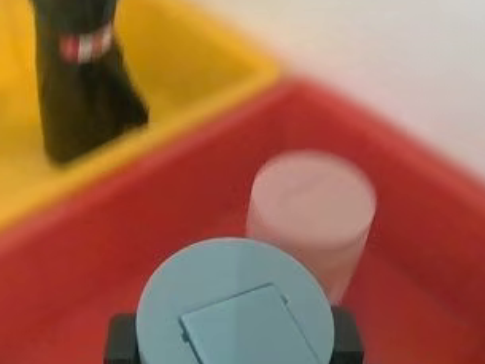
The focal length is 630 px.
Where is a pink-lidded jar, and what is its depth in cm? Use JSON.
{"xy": [310, 215], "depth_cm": 23.9}
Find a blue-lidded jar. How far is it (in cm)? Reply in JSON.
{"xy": [232, 333], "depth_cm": 15.5}
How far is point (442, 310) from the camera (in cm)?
30.4
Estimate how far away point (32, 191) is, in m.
0.256
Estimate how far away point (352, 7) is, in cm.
29.7
